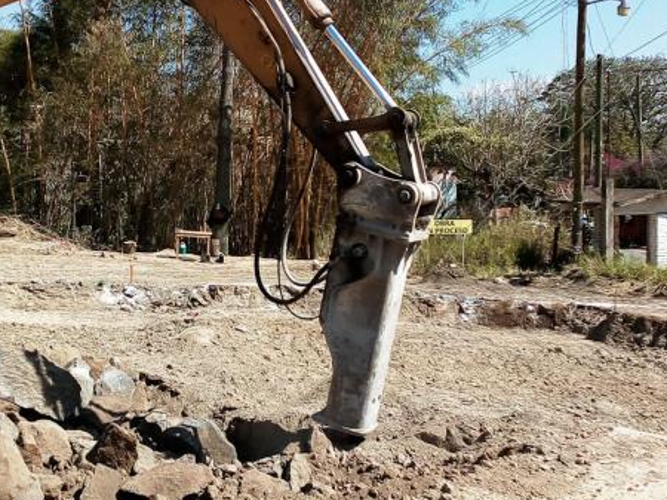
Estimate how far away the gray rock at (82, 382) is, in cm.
546.9
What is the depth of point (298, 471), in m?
4.088
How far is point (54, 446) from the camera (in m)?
4.406
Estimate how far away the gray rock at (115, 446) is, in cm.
427.7
